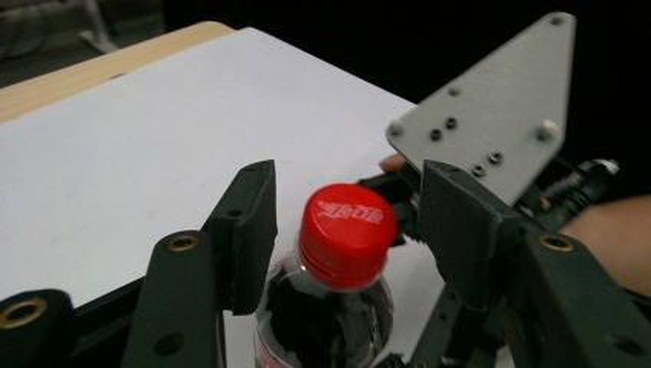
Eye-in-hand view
Q1. Please estimate how far the surface at (320, 101) lies from the surface at (315, 307).
A1. 41.0 cm.

Q2. what depth is the surface at (315, 307) at
A2. 12.3 cm.

Q3. So how far away from us is the surface at (16, 151) in this picture?
A3. 34.5 cm.

Q4. Say how far the surface at (16, 151) is from the surface at (533, 126).
A4. 45.7 cm.

Q5. How far would I have to move to get from the surface at (122, 262) to the surface at (487, 347) in a straight line?
A5. 28.6 cm.

Q6. Which one's further back, the surface at (122, 262) or the surface at (320, 101)?
A6. The surface at (320, 101).

